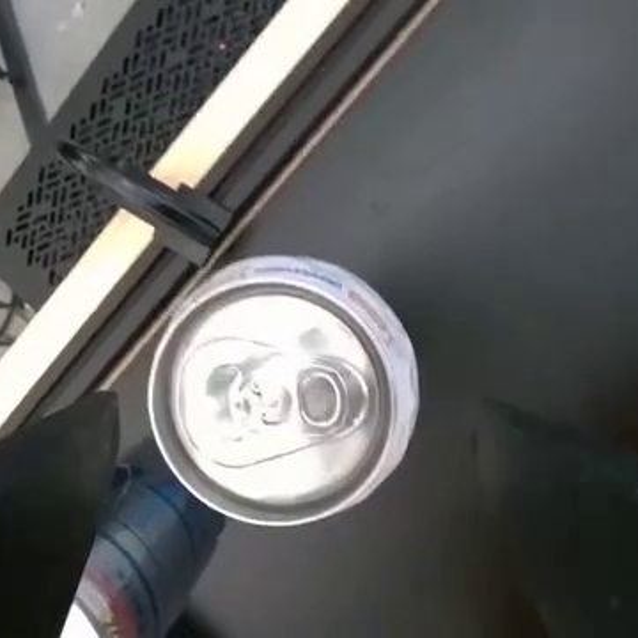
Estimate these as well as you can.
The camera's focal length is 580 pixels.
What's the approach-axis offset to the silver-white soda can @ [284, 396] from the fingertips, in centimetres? 1.5 cm
